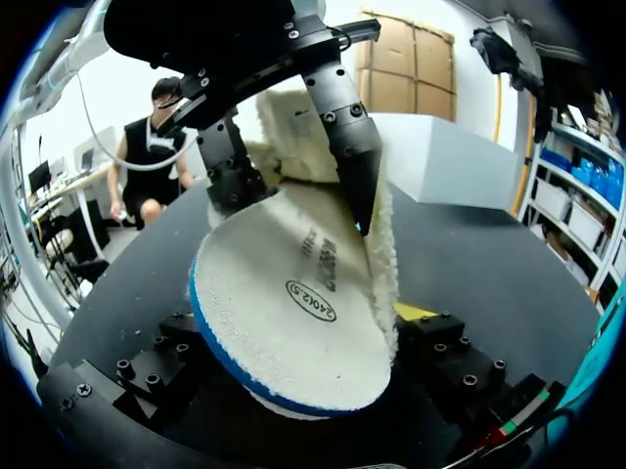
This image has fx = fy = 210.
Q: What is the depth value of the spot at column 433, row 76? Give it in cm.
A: It's 100.6 centimetres away.
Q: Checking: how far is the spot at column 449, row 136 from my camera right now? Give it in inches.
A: I'd say 9.7 inches.
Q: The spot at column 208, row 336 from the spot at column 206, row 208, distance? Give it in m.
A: Around 0.243 metres.
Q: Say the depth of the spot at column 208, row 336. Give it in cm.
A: Close to 4.6 centimetres.
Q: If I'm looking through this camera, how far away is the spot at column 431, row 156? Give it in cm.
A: Its depth is about 26.6 centimetres.
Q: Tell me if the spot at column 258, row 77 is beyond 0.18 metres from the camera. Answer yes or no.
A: No
